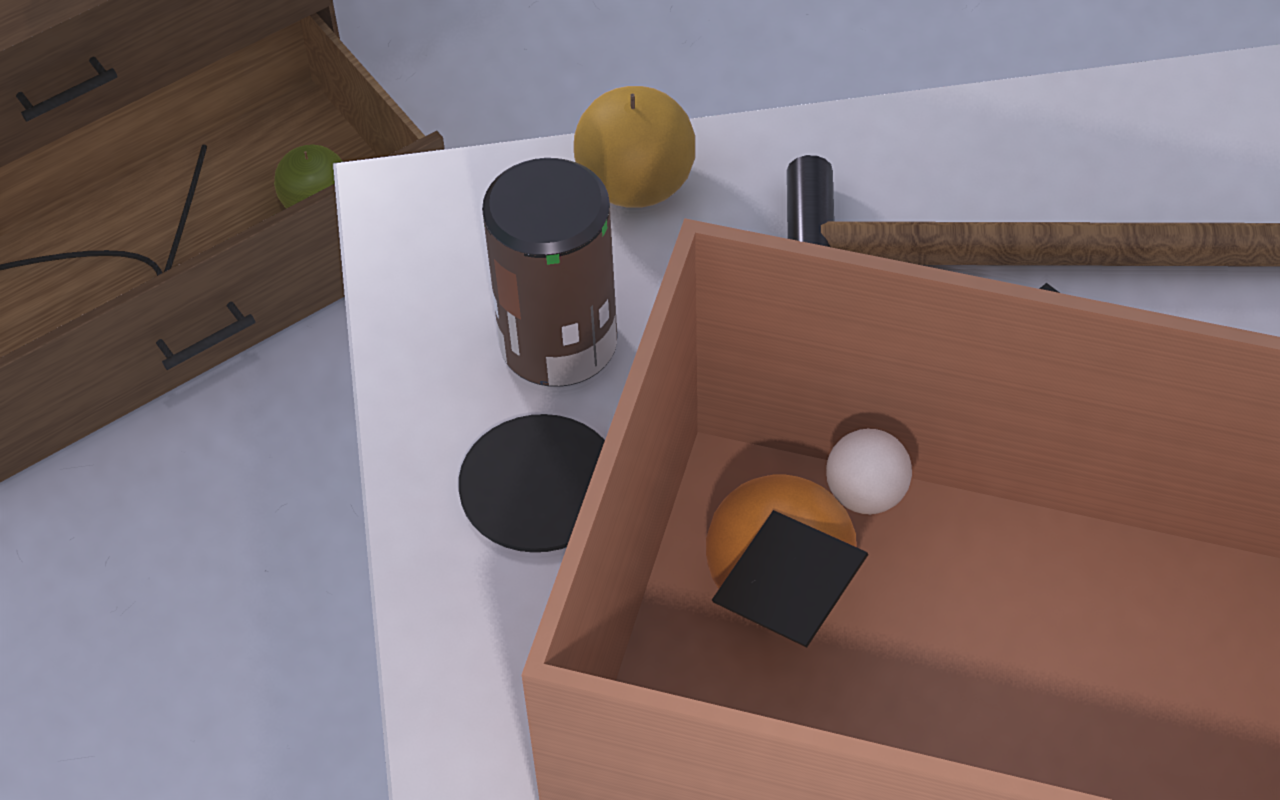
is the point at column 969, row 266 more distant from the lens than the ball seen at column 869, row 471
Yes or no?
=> yes
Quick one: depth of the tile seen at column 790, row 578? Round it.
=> 1.1 m
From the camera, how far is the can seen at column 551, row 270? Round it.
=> 1.2 m
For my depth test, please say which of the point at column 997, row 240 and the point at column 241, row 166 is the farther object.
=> the point at column 241, row 166
